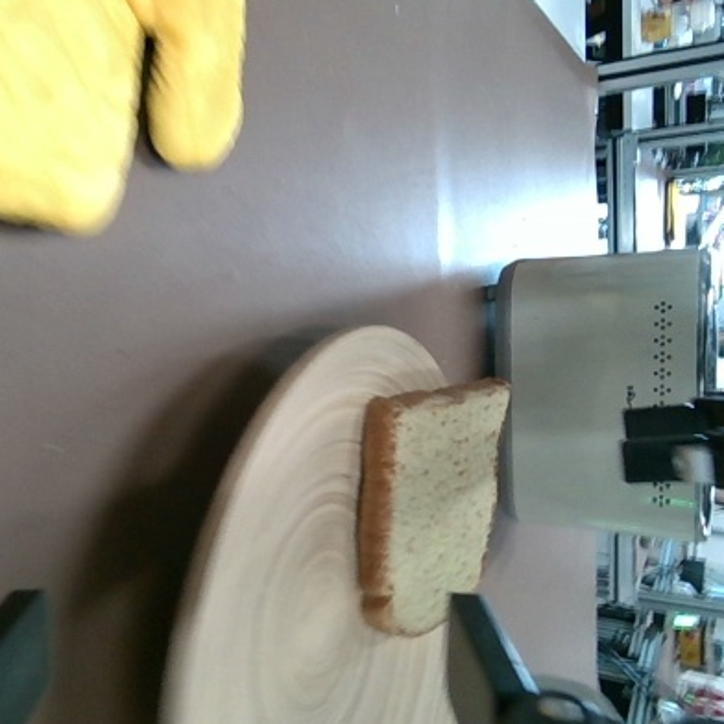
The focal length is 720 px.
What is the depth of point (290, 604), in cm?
28.8
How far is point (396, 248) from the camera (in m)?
0.456
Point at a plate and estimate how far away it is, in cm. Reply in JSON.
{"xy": [292, 702], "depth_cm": 28.9}
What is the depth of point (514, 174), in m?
0.712
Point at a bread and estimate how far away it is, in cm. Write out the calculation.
Pixel: (431, 442)
Edges: (408, 635), (439, 389)
Size in pixels = √((439 - 408)² + (635 - 389)²) = 248 px
Physical size ≈ 12.3 cm
Distance from the camera = focal length · physical size / size in pixels = 720 · 12.3 / 248 = 35.7 cm
